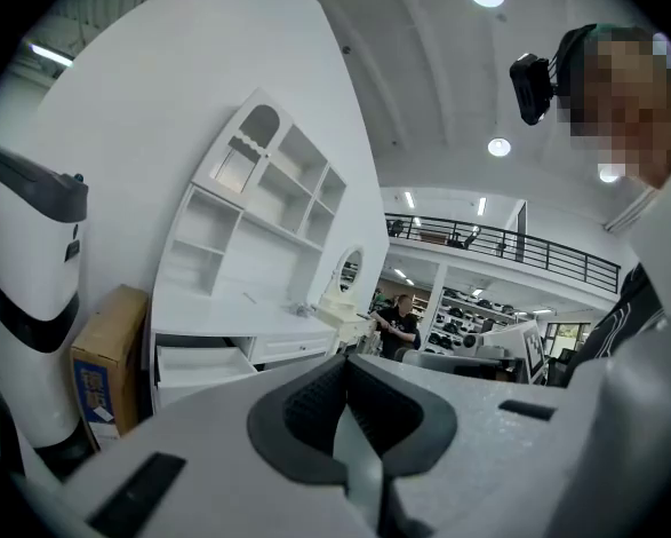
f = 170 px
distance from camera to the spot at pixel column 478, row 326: 3.3 meters
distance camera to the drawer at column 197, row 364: 0.5 meters
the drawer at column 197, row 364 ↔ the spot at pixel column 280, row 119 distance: 1.3 meters
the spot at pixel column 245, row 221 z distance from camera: 1.1 meters
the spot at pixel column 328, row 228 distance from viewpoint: 1.4 meters
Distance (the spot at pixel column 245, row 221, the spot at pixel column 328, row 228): 0.6 meters
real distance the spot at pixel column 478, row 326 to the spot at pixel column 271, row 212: 4.8 meters
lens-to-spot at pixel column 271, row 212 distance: 1.2 meters
